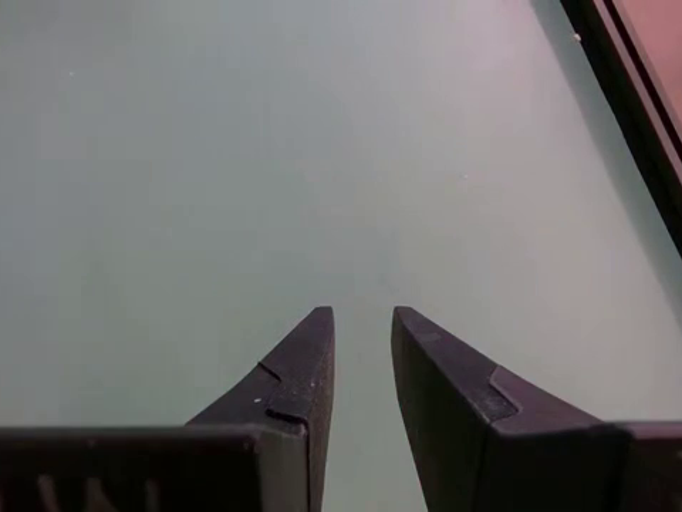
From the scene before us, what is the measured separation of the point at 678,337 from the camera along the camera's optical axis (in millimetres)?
229

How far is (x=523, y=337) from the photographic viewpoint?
0.206 m

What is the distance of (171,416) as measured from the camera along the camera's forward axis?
0.160 metres

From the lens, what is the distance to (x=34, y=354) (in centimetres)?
15.3

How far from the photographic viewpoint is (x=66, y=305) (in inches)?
6.29

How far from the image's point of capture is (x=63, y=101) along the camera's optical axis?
0.178 m

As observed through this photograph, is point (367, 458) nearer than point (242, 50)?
Yes

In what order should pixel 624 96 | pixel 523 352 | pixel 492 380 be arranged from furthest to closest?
pixel 624 96 > pixel 523 352 > pixel 492 380

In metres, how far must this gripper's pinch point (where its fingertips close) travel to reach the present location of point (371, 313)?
0.080

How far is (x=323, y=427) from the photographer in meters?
0.072

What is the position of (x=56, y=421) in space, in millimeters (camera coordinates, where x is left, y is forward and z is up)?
(94, 150, -55)

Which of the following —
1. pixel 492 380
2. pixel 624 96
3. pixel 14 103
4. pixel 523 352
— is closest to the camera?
pixel 492 380

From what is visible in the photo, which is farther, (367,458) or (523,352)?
(523,352)

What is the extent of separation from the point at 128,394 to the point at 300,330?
9.9 centimetres

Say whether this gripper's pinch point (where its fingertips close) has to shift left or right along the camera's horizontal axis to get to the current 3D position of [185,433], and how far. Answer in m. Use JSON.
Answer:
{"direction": "left", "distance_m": 0.020}

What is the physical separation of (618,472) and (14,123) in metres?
0.208

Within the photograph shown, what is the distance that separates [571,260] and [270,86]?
0.162 meters

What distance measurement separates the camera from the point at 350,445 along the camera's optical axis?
0.570 feet

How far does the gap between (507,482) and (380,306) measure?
0.441 feet

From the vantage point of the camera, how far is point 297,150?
0.655 feet

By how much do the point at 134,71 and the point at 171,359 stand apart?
11.8 centimetres

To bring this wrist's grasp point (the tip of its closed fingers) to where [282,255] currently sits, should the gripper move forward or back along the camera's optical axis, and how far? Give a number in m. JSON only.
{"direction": "forward", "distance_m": 0.076}

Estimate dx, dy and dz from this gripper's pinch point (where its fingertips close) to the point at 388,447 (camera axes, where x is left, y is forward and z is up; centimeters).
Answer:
(-1.0, 6.8, -5.4)

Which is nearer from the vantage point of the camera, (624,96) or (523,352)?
(523,352)

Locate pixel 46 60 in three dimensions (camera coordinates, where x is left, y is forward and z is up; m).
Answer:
(0.117, 0.180, 0.077)

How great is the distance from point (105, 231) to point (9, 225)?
0.032m

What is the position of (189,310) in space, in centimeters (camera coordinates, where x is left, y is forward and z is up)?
(5.6, 17.1, -2.0)
